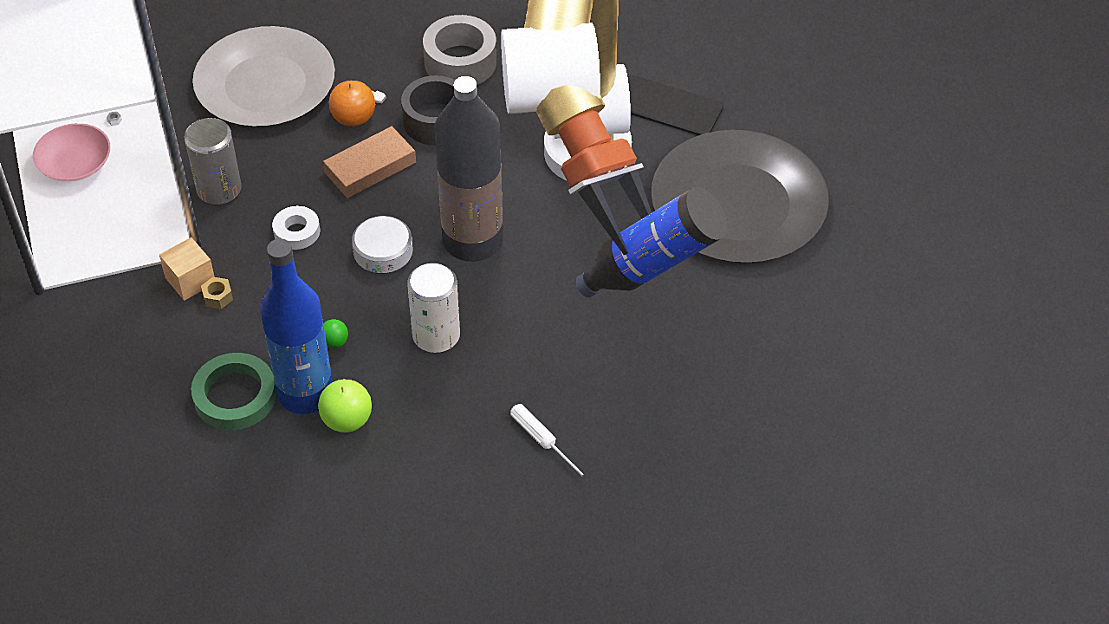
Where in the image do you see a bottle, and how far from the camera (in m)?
(294, 334), 2.268 m

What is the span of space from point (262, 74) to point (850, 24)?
93.7cm

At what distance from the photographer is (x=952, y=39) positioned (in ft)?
9.375

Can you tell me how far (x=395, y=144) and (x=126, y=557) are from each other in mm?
756

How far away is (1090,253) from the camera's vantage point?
258.5 cm

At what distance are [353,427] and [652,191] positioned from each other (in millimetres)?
590

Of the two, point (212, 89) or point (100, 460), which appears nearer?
point (100, 460)

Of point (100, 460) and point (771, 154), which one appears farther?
point (771, 154)

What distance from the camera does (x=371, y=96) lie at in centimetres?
270.6

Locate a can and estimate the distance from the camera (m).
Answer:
(382, 244), 2.544 m

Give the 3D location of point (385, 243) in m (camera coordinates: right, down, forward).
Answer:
(-0.239, -0.096, 2.545)

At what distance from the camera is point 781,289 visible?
254.2 cm

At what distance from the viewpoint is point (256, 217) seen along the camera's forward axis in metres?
2.621

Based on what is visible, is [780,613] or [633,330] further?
[633,330]

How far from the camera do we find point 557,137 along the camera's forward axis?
102.52 inches

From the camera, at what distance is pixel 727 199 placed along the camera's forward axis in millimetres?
2640

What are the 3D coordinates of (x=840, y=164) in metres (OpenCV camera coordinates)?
(0.429, -0.222, 2.690)

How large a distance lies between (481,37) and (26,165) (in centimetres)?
71.7

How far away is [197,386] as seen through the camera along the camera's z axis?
240.4 cm
